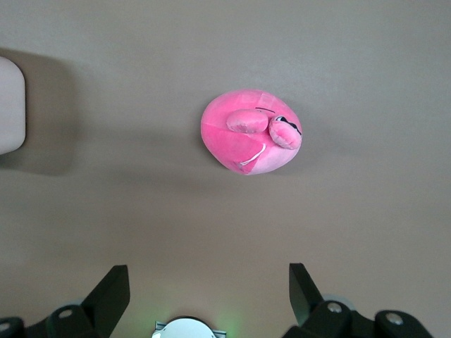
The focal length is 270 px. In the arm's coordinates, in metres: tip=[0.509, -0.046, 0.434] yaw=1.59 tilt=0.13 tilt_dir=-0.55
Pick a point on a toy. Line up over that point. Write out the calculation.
Toy: pixel (250, 133)
Where the gripper would land: (231, 162)
Error right in the picture ≈ 0.032 m
Error up in the picture ≈ 0.054 m
Picture right, in the arm's axes = (cos(yaw), sin(yaw)) = (cos(1.59), sin(1.59)) = (-0.019, 1.000)
Picture up, in the arm's axes = (-sin(yaw), cos(yaw)) = (-1.000, -0.019)
Move = error right × picture right + error up × picture up = 0.032 × (-0.019, 1.000) + 0.054 × (-1.000, -0.019) = (-0.055, 0.031) m
Goal = tip + move = (0.509, -0.046) + (-0.055, 0.031) = (0.454, -0.015) m
Length of the move = √((-0.055)² + 0.031²) = 0.063 m
Lined up already (within 0.02 m)? 0.063 ≥ 0.02, so no
